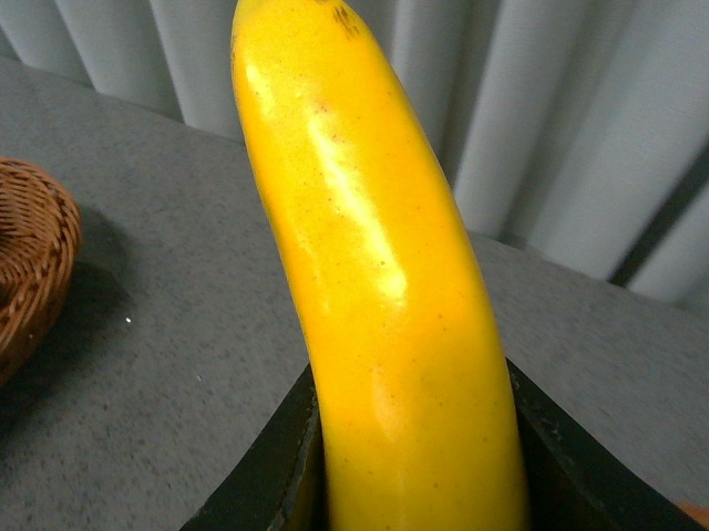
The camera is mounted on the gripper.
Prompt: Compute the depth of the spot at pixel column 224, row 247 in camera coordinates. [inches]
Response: It's roughly 14.8 in from the lens.

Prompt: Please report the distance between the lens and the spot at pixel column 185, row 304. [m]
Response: Estimated at 0.337 m.

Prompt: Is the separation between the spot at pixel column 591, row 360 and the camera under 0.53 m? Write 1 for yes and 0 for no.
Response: 1

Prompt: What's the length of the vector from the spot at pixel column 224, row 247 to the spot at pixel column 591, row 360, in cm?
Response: About 29.7 cm, straight-line.

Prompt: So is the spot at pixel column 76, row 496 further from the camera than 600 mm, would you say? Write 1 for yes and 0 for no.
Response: 0

